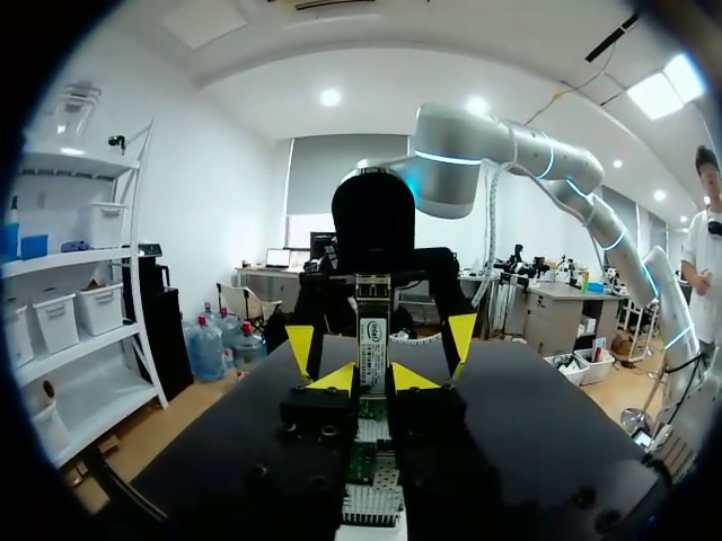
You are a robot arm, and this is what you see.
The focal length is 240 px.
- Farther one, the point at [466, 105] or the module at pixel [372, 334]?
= point at [466, 105]
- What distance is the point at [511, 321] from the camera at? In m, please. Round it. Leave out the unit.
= 2.05
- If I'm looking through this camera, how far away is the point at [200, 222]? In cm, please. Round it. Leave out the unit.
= 176
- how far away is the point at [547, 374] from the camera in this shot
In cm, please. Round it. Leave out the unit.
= 40
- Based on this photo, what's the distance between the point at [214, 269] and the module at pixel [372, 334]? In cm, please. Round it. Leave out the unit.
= 251
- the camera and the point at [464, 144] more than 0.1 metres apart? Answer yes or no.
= Yes
